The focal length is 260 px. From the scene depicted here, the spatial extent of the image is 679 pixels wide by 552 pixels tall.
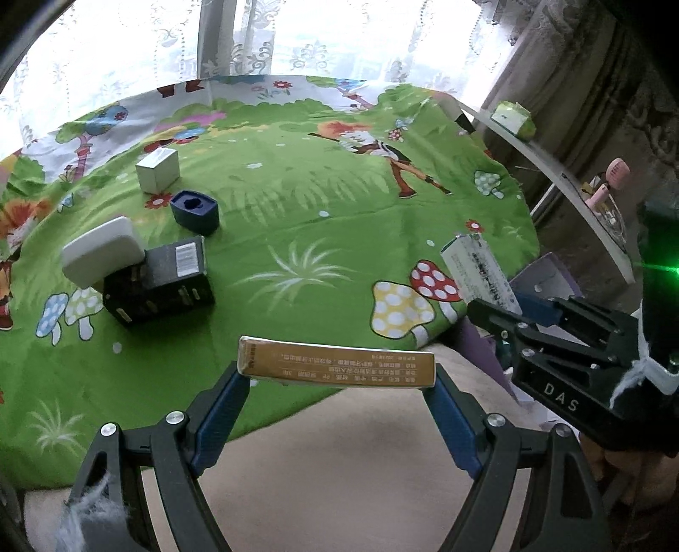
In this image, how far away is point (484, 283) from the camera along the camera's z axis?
15.7 cm

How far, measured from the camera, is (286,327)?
7.41 inches

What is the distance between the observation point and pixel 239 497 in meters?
0.11

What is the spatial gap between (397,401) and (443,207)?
0.887 ft

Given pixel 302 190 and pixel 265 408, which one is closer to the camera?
pixel 265 408

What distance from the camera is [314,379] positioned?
3.59 inches

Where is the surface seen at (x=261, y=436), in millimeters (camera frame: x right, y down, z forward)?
(-46, 89, 142)

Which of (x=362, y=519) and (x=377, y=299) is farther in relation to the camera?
(x=377, y=299)

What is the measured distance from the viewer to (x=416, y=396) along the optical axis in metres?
0.17

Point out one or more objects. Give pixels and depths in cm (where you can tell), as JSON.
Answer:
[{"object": "small white box", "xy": [158, 170], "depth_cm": 21.6}, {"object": "navy box", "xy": [195, 210], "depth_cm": 20.1}, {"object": "black box", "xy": [159, 283], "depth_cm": 14.3}, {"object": "white case", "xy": [102, 251]}, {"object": "flat yellow box", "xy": [335, 367], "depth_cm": 9.4}, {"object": "green cartoon tablecloth", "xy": [318, 221], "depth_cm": 25.5}]

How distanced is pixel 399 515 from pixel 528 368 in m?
0.12

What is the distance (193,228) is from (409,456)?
259mm

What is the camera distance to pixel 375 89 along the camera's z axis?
46.4 cm

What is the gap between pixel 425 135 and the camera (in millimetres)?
410

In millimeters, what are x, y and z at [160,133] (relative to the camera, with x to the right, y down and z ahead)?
(-304, -279, 317)

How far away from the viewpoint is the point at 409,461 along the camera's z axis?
0.475 ft

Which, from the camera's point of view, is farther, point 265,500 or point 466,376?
point 466,376

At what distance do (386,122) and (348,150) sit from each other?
163 millimetres
